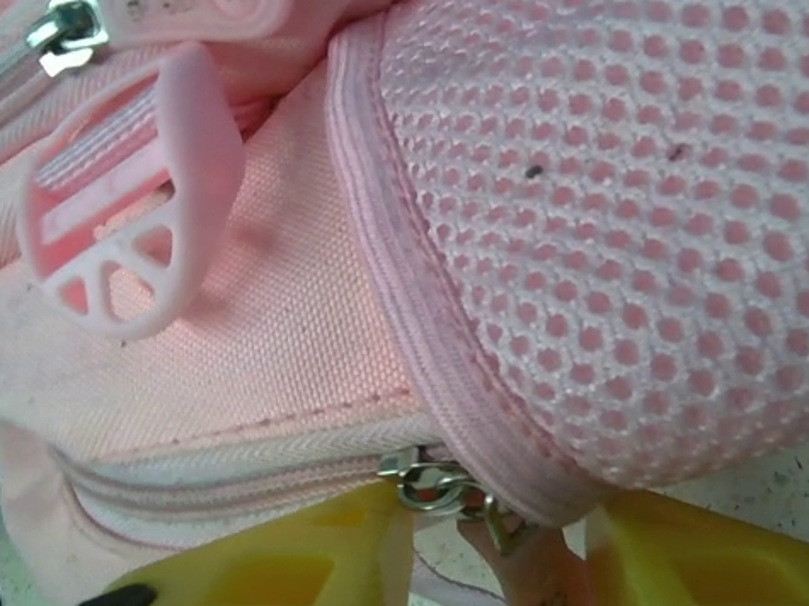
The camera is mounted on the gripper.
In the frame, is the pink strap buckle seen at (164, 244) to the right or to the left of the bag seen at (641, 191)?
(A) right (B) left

(B) left

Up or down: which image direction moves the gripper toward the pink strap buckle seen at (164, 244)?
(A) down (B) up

(B) up

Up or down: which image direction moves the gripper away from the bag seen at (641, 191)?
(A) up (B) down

(B) down

